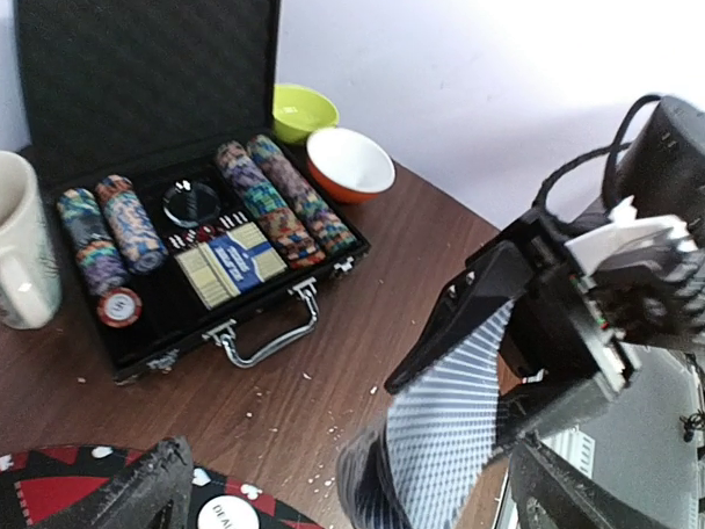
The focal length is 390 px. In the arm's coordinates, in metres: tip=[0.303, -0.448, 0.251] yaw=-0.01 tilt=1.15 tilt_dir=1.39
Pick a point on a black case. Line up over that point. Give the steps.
Black case: pixel (146, 71)
Spot straight below the gripper: (325, 476)
Offset right in the image ≈ -0.190 m
Offset up in the image ≈ 0.343 m
Image right, in the arm's axes = (cos(yaw), sin(yaw)) = (cos(-0.01), sin(-0.01)) = (1.000, -0.010)
Image up, in the arm's axes = (-sin(yaw), cos(yaw)) = (0.010, 1.000)
Move = offset right × image right + offset up × image up = -0.190 × (1.000, -0.010) + 0.343 × (0.010, 1.000) = (-0.187, 0.345) m
New position = tip + move = (0.303, -0.448) + (-0.187, 0.345) = (0.116, -0.103) m
Length of the move = √((-0.187)² + 0.345²) = 0.392 m
Already lined up (within 0.02 m)? 0.392 ≥ 0.02, so no
